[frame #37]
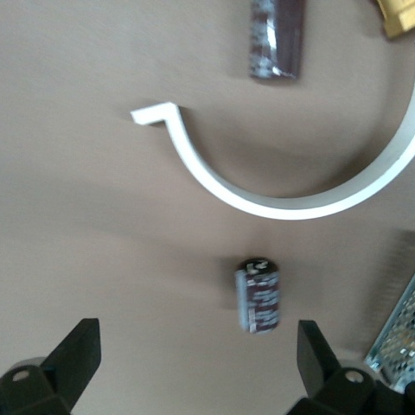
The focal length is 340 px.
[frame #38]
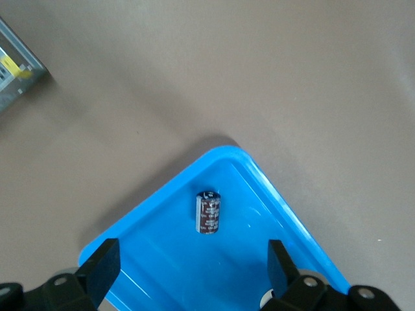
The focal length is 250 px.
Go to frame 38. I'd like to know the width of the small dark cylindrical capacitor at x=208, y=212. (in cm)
around 3 centimetres
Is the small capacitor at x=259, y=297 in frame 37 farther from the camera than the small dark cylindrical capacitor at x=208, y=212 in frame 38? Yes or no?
no
